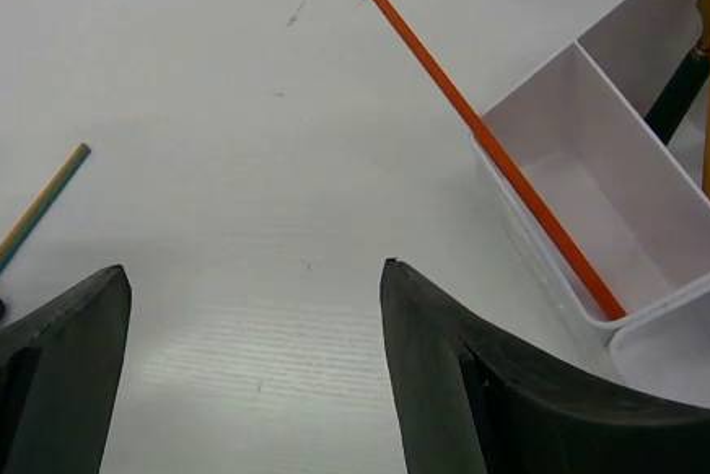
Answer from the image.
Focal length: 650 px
### Determine whether the red-orange stick at pixel 583,267 must move left or right to become horizontally centred in the image. Answer in JSON.
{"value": "left"}

### For reaching the white container at pixel 661,246, does the dark green handle at pixel 691,75 go up or down in the picture? Answer in JSON.
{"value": "down"}

### Horizontal centring check: should the white container at pixel 661,246 move left or right, with the camera held still? Answer in JSON.
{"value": "left"}

### The dark green handle at pixel 691,75 is the goal: which vertical direction on screen gets the red-orange stick at pixel 583,267 there? Answer in JSON.
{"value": "up"}

